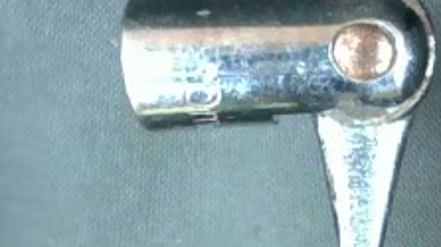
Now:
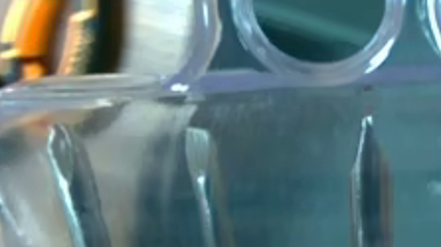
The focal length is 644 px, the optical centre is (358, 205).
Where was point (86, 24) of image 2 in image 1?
out of view
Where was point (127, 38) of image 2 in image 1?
out of view
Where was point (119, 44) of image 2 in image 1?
out of view
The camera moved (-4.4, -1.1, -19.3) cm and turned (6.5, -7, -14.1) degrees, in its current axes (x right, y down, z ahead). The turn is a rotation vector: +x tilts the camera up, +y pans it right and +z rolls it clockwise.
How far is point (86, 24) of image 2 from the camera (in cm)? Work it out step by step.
Match in image 1: out of view, so can't triangulate
Depth: about 32.9 cm
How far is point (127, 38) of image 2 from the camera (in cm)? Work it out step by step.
Match in image 1: out of view, so can't triangulate
Depth: about 34.7 cm
